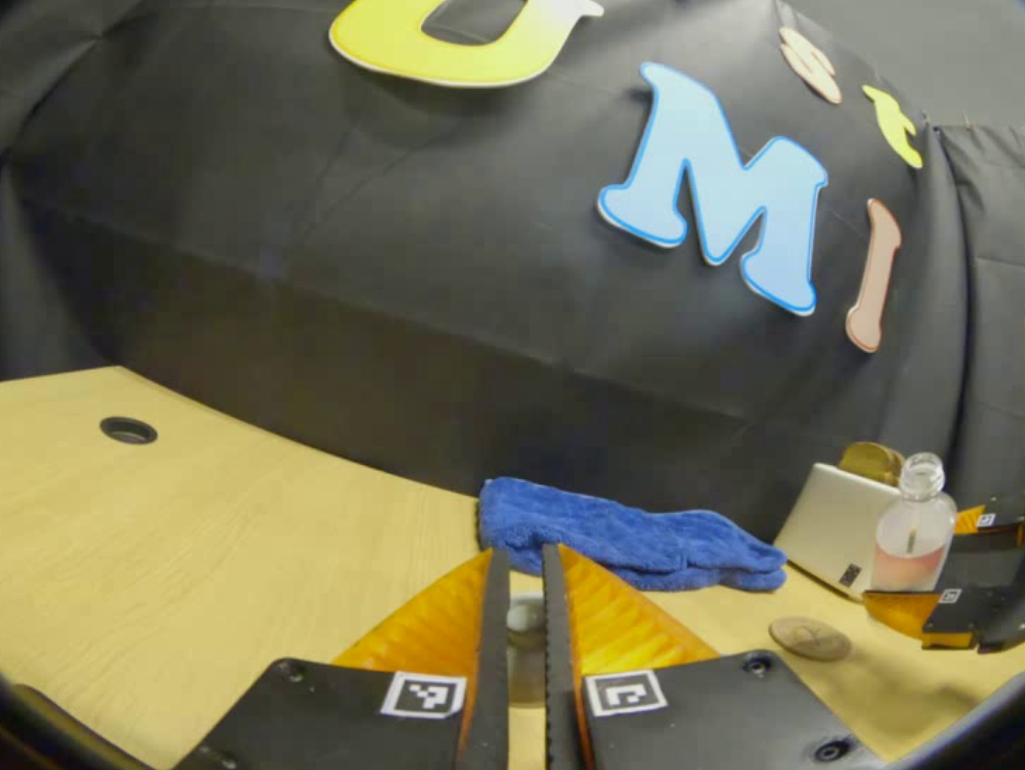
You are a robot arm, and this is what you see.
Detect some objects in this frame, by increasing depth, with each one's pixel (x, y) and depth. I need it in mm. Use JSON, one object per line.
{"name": "round wooden coaster", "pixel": [806, 637], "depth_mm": 259}
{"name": "blue towel", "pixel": [687, 550], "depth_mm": 392}
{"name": "blue letter M", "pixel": [687, 131], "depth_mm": 506}

